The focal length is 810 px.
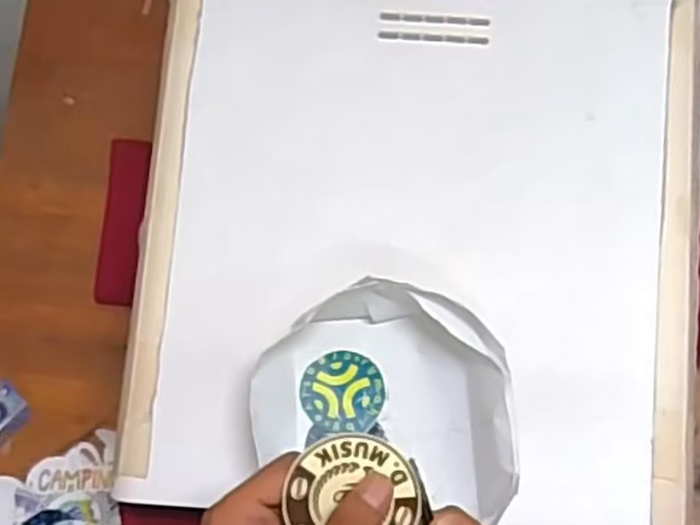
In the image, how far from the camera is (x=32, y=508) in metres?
0.689

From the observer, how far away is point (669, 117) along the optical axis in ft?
1.995

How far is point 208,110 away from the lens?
62.8 centimetres

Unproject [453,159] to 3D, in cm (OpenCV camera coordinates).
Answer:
(7.8, -7.1, 61.0)

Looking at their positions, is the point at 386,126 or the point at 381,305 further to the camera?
the point at 386,126

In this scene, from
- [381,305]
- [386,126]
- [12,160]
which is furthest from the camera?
[12,160]

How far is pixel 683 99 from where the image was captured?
614 mm

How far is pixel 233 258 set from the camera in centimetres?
59.4

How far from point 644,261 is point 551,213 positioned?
7.4 centimetres

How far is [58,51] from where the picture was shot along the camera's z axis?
0.864 m

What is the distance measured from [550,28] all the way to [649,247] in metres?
0.181

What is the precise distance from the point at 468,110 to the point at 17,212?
0.434 meters

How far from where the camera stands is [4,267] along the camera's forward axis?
2.509ft

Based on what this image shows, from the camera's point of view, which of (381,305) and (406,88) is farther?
(406,88)

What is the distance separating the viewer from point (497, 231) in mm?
591

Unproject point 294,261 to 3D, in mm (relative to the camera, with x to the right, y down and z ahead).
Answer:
(-38, 3, 594)

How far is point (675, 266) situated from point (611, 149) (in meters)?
0.098

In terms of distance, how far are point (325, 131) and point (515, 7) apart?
6.71 inches

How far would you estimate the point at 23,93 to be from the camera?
2.780 ft

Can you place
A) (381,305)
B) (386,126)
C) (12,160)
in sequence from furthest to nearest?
(12,160), (386,126), (381,305)

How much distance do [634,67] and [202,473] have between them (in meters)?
0.429

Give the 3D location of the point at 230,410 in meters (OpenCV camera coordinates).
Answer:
(-0.082, 0.105, 0.556)
